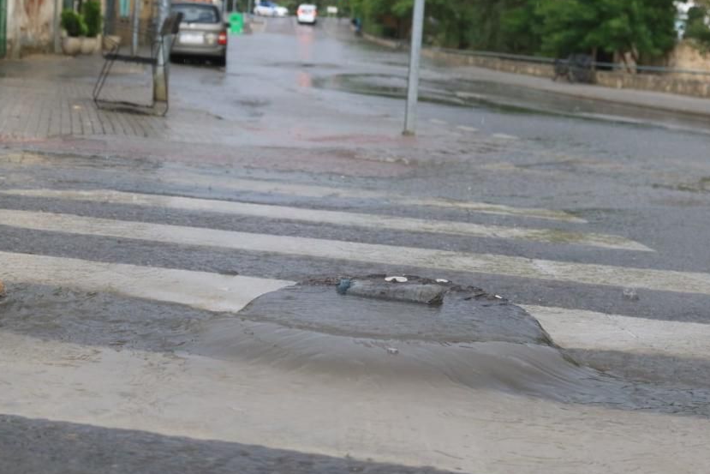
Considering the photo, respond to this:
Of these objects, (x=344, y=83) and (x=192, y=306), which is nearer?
(x=192, y=306)

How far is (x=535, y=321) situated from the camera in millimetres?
5222

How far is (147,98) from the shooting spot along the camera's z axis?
17342mm

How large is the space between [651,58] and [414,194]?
37.1m

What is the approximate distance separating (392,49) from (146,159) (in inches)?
2694

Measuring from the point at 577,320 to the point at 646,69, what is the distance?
36.3m

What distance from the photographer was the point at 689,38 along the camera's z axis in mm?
38216

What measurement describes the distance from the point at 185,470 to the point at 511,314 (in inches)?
92.7

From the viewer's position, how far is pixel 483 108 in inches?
912

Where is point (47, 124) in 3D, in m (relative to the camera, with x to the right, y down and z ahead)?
(-3.34, -1.22, 12.42)

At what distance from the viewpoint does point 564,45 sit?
45.9 metres

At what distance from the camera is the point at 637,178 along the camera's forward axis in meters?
11.9

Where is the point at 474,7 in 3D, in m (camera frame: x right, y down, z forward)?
(6.36, -12.18, 60.57)

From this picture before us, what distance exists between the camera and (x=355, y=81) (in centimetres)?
3026

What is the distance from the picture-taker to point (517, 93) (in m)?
32.0

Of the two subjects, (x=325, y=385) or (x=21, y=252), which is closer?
(x=325, y=385)

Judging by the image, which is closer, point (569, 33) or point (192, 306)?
point (192, 306)

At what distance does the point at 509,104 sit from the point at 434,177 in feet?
50.4

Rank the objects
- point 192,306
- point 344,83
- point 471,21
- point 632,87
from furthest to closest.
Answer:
point 471,21, point 632,87, point 344,83, point 192,306

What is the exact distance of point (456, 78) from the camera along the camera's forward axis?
38.8 meters

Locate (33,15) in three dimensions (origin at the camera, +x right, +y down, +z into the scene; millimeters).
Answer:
(-7770, -5346, 27603)

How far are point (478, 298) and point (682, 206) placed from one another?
194 inches

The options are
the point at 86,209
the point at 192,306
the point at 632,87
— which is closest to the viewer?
the point at 192,306
